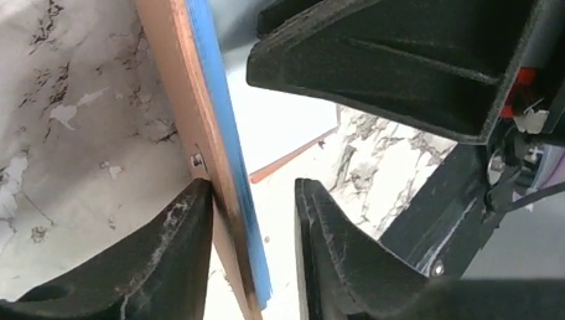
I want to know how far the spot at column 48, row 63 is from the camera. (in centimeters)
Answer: ~15.7 cm
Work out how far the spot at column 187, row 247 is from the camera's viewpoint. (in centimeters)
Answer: ~10.3 cm
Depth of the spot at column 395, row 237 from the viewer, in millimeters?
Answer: ~346 mm
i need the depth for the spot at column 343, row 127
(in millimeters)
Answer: ~276 mm
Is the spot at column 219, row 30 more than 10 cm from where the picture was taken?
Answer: Yep
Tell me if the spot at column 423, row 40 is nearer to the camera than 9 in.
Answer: Yep
